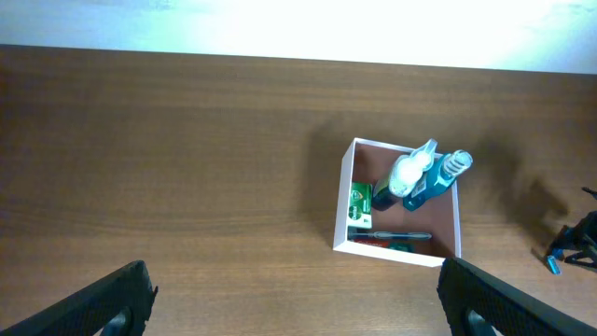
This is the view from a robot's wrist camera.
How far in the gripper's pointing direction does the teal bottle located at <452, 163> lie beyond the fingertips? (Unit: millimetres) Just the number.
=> 350
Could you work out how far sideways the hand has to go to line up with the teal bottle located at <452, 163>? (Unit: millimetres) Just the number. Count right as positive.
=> +235
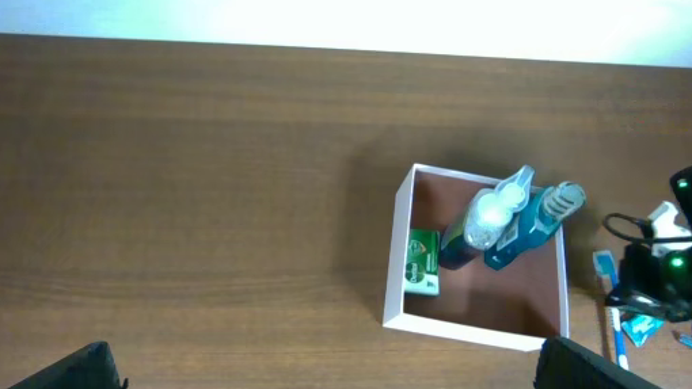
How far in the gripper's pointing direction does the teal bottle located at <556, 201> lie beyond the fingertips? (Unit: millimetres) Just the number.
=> 350
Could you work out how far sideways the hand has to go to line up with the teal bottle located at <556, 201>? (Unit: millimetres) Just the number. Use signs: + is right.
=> +235
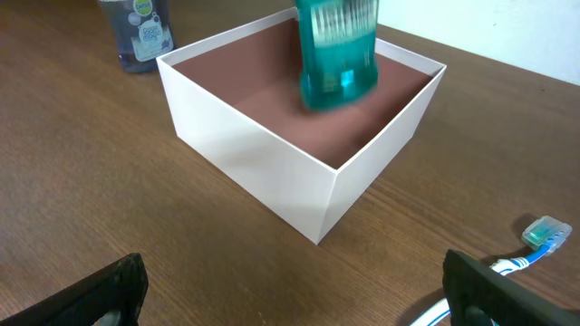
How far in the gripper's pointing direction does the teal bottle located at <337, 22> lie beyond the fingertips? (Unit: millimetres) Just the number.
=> 187
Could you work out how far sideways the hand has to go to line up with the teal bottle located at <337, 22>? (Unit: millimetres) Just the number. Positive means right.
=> +39
